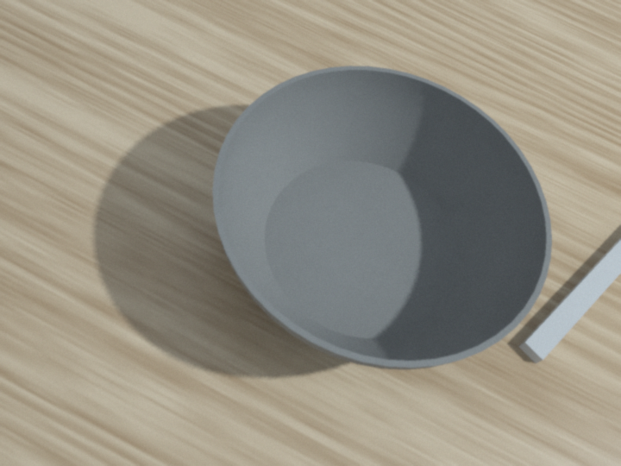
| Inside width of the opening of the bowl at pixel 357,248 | 130mm |
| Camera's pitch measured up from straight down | 30° |
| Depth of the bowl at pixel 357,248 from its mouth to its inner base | 40mm |
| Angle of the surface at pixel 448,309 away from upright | 40° |
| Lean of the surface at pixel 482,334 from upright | 20° |
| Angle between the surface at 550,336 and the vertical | 90° |
